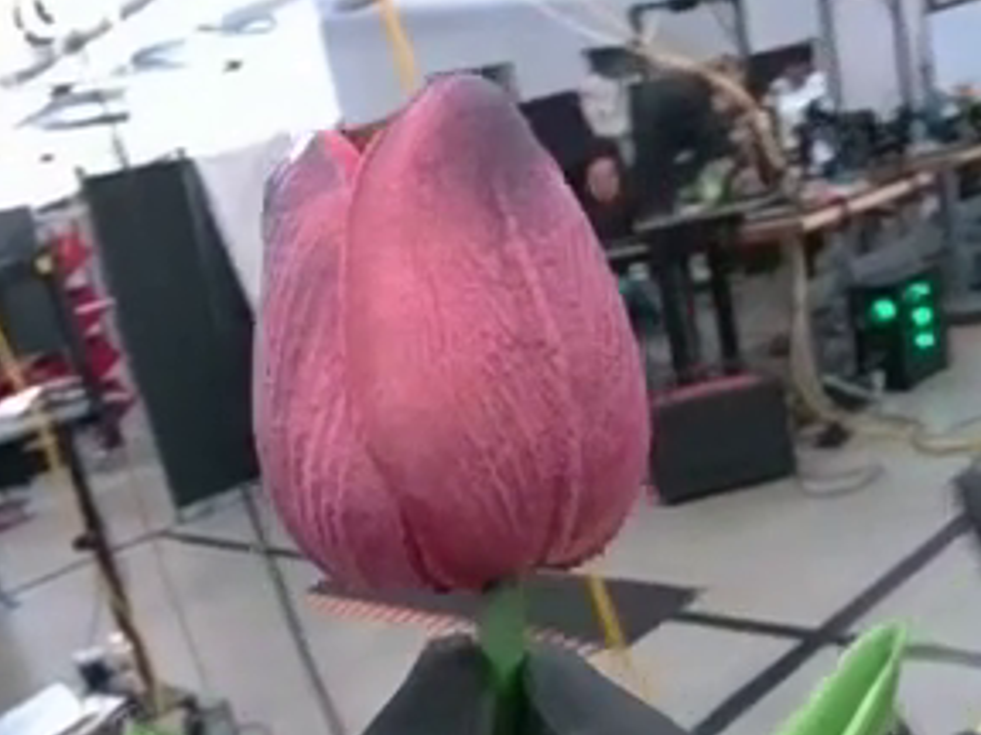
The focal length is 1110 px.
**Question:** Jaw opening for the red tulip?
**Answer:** ~0.036 metres

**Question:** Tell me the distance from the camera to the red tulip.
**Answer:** ~0.097 metres

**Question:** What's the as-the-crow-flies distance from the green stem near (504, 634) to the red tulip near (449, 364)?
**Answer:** ~0.025 metres

